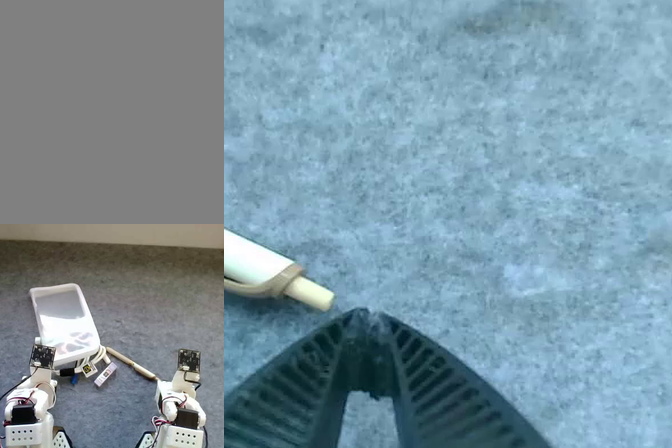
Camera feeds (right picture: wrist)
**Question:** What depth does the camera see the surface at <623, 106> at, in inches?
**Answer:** 5.8 in

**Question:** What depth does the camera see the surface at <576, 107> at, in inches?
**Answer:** 5.7 in

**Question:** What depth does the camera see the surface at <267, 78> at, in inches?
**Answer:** 5.5 in

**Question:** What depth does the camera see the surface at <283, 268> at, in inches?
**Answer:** 5.0 in

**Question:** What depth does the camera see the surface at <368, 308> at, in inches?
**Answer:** 5.3 in

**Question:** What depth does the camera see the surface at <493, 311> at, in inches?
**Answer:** 5.3 in

